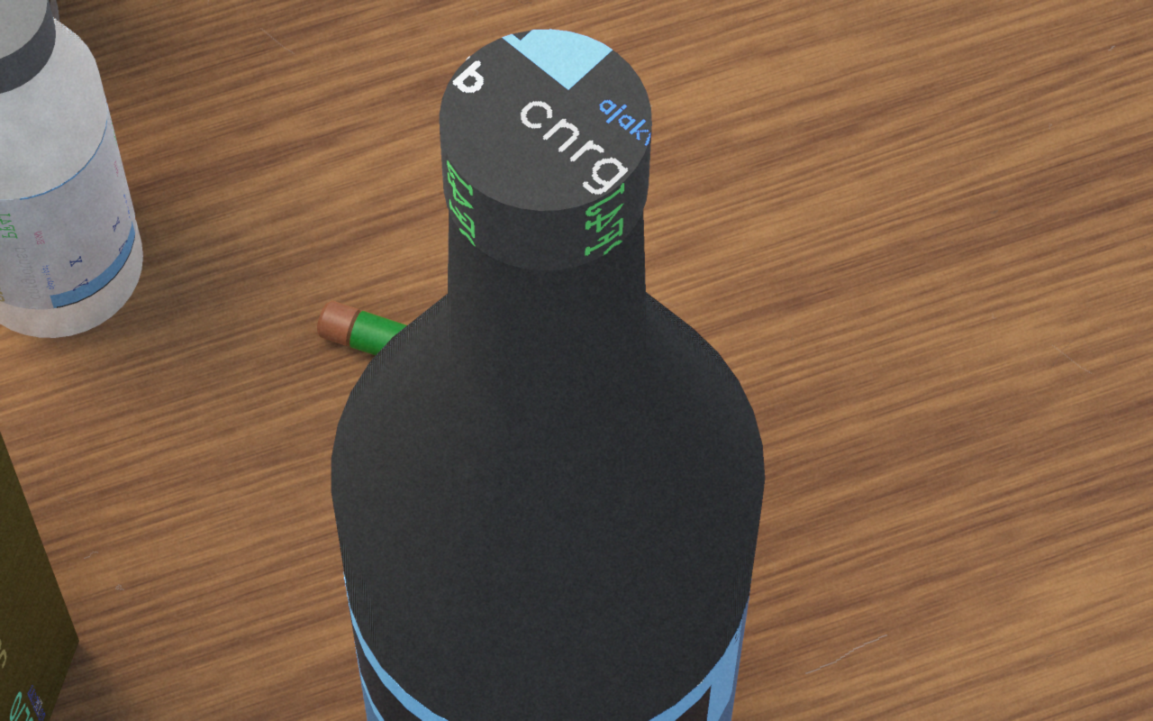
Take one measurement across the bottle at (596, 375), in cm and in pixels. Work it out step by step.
True span ≈ 6.5 cm
Edge pixels: (361, 375), (734, 375)
Apparent span = 734 − 361 = 373 px
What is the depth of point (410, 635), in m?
0.51
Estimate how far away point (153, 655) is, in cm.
70.6
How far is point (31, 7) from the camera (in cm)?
65.3
